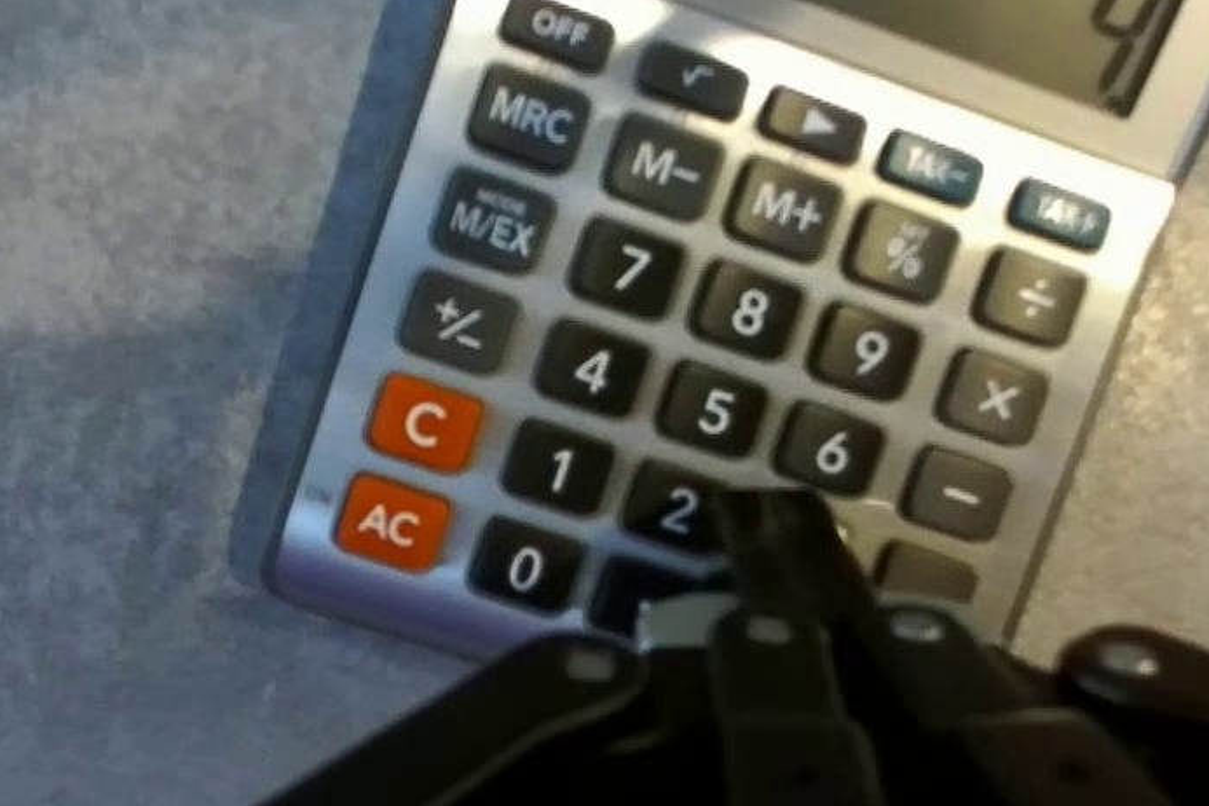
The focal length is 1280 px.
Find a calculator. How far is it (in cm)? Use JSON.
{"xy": [717, 348], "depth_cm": 17.5}
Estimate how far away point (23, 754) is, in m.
0.18
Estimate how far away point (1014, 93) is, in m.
0.17
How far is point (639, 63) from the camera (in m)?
0.17
